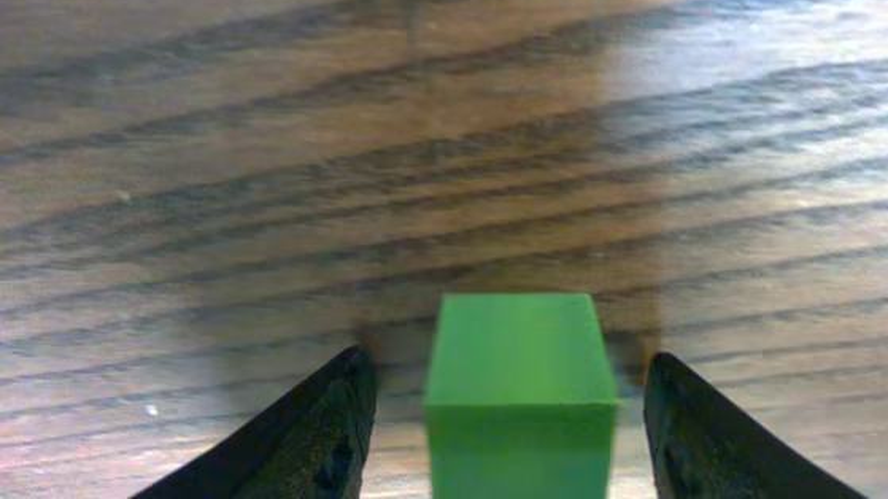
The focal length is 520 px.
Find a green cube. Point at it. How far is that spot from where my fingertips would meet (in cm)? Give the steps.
Where the fingertips would meet: pixel (507, 378), depth ≈ 9.9 cm
Green cube: pixel (521, 393), depth ≈ 7.0 cm
Ahead = object depth − fingertip depth = 7.0 − 9.9 = -2.9 cm
Right of the fingertips ≈ 0.2 cm
Down from the fingertips ≈ -0.7 cm
Distance = √(ahead² + right² + down²) = √((-2.9)² + 0.2² + (-0.7)²) = 3.0 cm
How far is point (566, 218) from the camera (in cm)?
8.6
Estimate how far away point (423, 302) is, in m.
0.09
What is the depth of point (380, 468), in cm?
8.7
